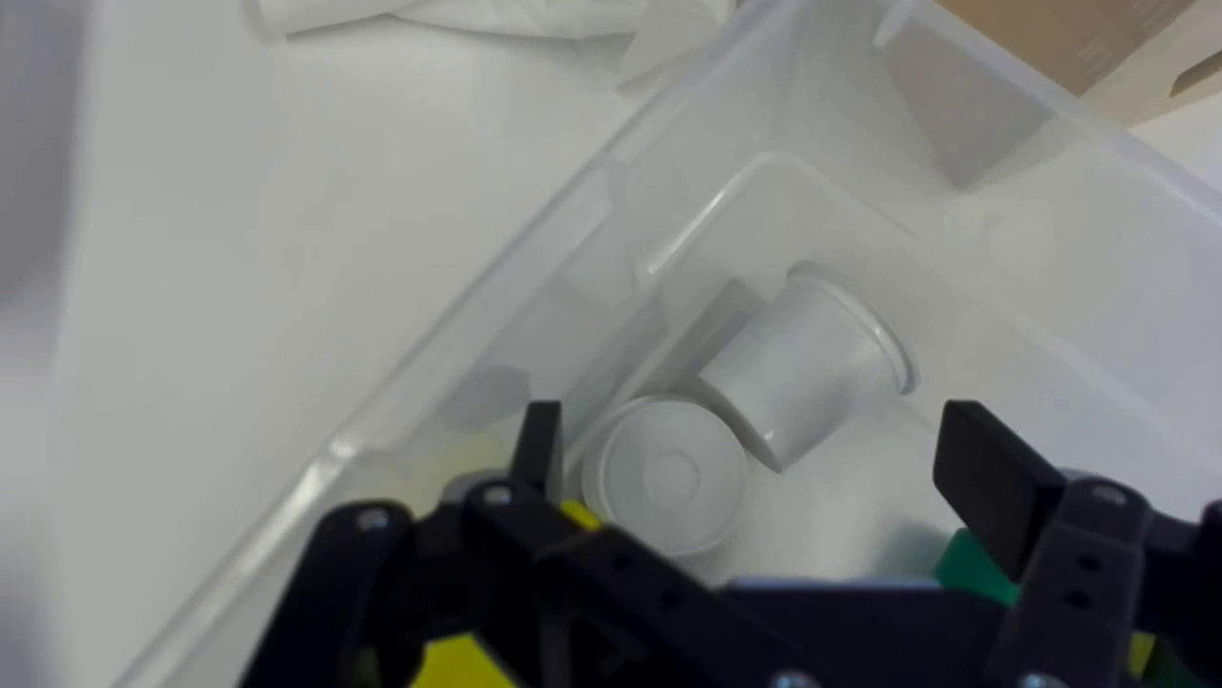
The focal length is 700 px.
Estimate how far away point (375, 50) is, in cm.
25.5
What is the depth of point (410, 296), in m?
0.236
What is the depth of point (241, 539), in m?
0.218
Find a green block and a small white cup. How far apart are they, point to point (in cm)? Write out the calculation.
Green block: at (972, 568), depth ≈ 20.1 cm
Small white cup: at (806, 367), depth ≈ 19.0 cm
Offset in the image plane ≈ 7.7 cm
Depth offset = 20.1 − 19.0 = 1.1 cm
Straight-line distance = √(offset in the image plane² + depth offset²) = √(7.7² + 1.1²) = 7.8 cm
